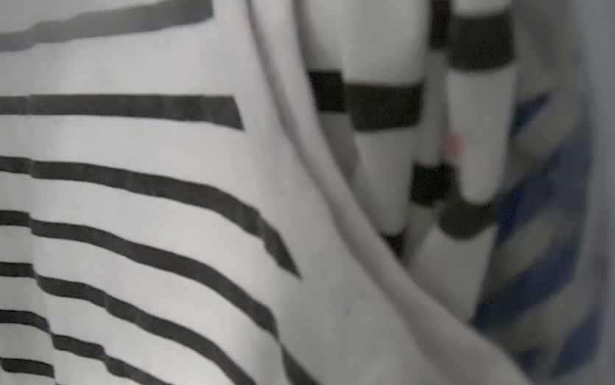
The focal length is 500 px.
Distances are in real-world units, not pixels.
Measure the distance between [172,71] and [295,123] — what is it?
1.35 inches

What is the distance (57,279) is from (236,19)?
0.11 metres

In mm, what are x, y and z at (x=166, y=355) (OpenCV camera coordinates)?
(-35, 39, 121)

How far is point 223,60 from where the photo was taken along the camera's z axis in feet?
0.28

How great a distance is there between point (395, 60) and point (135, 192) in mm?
71

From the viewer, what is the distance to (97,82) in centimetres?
11.6

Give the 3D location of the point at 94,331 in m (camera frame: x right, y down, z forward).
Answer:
(-0.062, 0.039, 0.143)

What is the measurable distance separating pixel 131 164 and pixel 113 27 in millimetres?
27

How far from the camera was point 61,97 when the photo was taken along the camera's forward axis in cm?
12.7

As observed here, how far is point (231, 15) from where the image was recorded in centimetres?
8.2

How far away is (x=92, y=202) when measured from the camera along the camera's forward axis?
0.13 m

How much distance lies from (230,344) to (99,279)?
51 millimetres

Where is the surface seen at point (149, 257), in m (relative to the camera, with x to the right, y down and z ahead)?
(-0.037, 0.015, 0.116)

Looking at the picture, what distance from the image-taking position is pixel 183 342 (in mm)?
115

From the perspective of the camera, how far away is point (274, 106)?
0.08 meters

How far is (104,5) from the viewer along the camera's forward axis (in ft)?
0.36

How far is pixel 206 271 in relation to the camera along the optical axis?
0.10 metres
